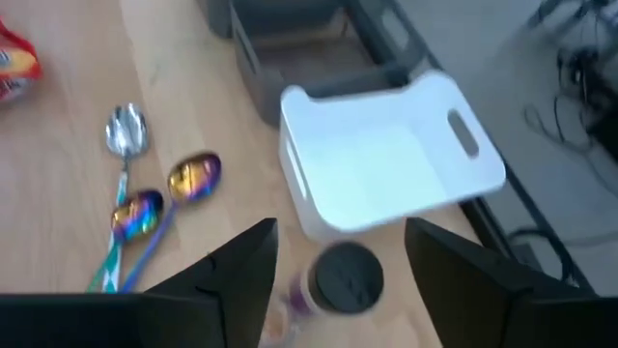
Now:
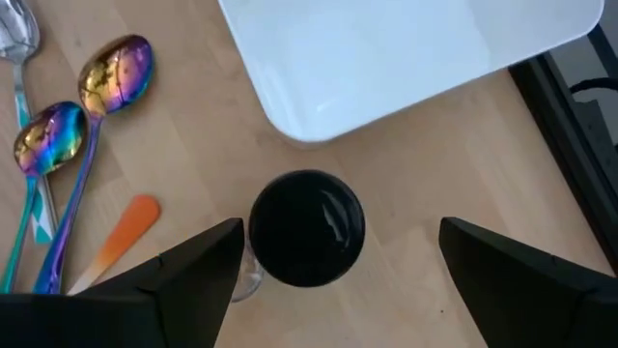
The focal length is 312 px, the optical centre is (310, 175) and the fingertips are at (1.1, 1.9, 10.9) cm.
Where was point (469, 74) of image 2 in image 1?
[435, 200]
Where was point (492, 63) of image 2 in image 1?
[446, 195]
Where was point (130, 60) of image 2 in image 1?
[200, 169]
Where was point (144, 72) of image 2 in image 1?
[211, 178]
